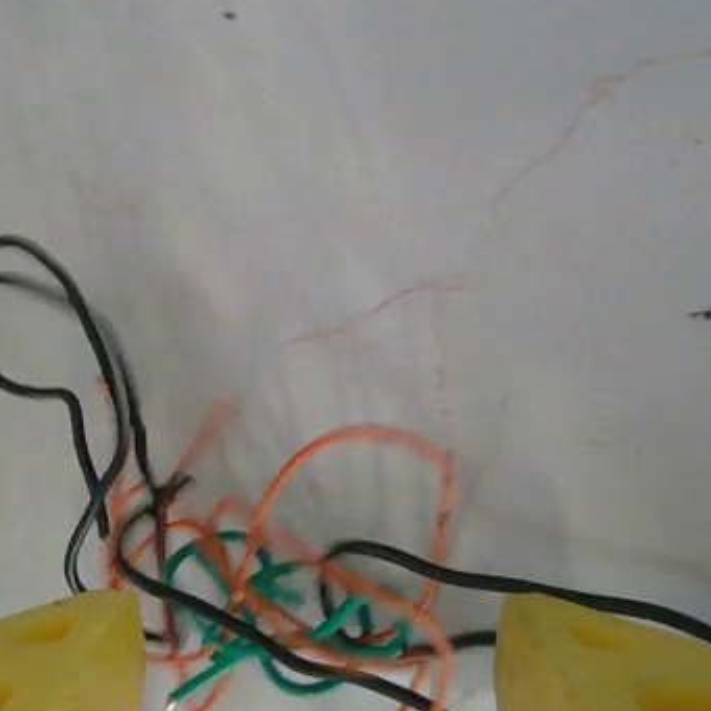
### What is the forward (approach-axis) distance from the jaw tips to the knot at x=290, y=609? A rough figure will do. Say it as you would aloud.
Seven centimetres.

